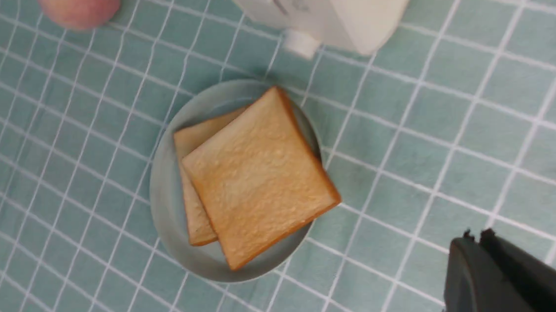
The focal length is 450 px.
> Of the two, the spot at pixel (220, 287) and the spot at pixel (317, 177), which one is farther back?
The spot at pixel (220, 287)
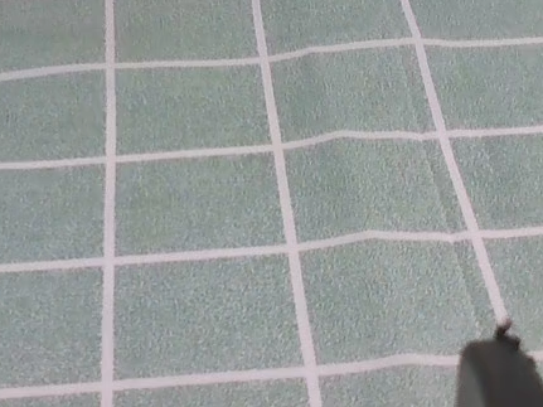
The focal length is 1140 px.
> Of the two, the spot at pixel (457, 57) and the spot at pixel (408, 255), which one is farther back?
The spot at pixel (457, 57)
